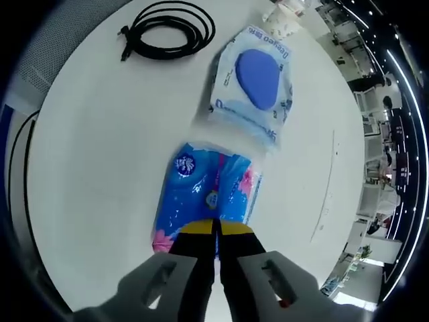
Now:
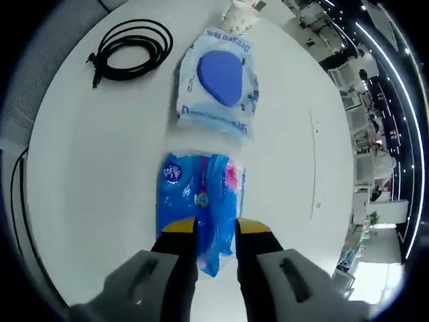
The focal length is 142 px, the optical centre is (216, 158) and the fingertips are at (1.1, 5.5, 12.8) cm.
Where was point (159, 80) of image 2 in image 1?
[194, 67]
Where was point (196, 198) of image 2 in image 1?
[205, 197]
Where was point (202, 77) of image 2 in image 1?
[239, 73]
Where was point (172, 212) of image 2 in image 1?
[177, 207]
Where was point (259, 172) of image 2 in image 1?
[275, 182]
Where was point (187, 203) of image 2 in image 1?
[195, 201]
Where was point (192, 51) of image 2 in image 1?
[232, 45]
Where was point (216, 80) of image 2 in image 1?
[253, 80]
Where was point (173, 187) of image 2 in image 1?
[183, 180]
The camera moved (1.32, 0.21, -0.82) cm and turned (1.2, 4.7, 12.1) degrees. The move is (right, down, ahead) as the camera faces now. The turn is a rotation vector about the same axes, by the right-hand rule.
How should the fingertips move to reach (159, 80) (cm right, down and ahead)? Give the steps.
Same point in image 1: (194, 67)
Lens distortion: too large to triangulate
Depth by eye ≈ 15.6 cm
Right of the camera ≈ -7.6 cm
Down from the camera ≈ -10.2 cm
Offset = (right, down, depth) - fingertips = (-7.6, -10.2, 15.6) - (1.1, 5.5, 12.8) = (-8.7, -15.7, 2.8) cm
If I closed now, would that point be between the fingertips? no
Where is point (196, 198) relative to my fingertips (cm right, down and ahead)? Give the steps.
Same point in image 1: (205, 197)
Lens distortion: too large to triangulate
Depth by eye ≈ 14.2 cm
Right of the camera ≈ -2.2 cm
Down from the camera ≈ 4.2 cm
Offset = (right, down, depth) - fingertips = (-2.2, 4.2, 14.2) - (1.1, 5.5, 12.8) = (-3.3, -1.3, 1.4) cm
If I closed now, would that point be between the fingertips? maybe
